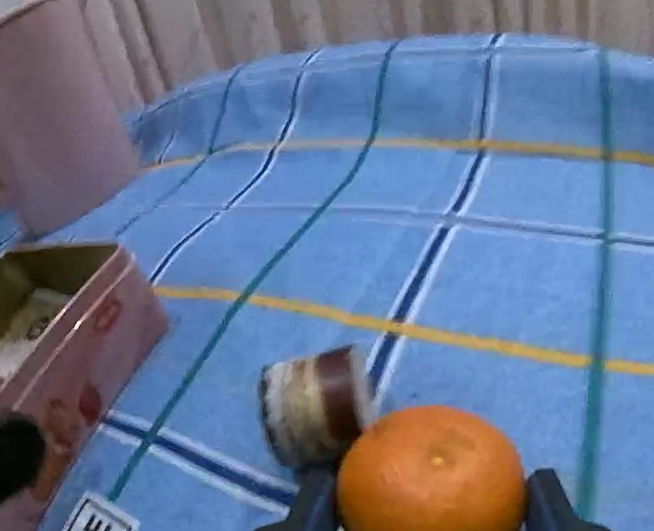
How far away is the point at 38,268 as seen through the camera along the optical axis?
0.29 metres

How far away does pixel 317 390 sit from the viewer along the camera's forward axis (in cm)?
13.8

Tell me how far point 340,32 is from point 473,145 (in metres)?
1.04

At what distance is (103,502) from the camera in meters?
0.16

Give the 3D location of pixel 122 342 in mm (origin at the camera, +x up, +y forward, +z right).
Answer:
(-31, 213, -94)

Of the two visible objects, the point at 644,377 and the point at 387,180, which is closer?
the point at 644,377

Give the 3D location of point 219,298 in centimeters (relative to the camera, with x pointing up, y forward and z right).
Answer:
(-1.5, 24.2, -5.3)

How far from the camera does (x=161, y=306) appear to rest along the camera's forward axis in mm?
239

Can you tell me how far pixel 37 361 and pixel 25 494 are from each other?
0.05 meters

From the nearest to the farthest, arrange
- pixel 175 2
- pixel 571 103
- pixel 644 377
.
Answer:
pixel 644 377 < pixel 571 103 < pixel 175 2

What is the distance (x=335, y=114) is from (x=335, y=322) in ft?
0.69

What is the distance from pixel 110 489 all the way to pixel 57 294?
17.3 centimetres

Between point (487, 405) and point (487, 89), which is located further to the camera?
point (487, 89)

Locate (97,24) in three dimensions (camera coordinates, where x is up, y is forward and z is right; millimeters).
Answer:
(491, 842, -473)

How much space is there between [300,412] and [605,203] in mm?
188

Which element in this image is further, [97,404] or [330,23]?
[330,23]

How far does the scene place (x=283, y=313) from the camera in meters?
0.22

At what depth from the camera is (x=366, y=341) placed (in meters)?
0.19

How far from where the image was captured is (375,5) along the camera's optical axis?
1.15m

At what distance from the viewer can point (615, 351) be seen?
0.500 ft

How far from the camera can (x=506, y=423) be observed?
14.3 centimetres

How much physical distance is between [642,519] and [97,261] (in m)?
0.26

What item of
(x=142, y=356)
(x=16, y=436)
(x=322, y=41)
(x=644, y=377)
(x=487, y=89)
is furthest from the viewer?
(x=322, y=41)
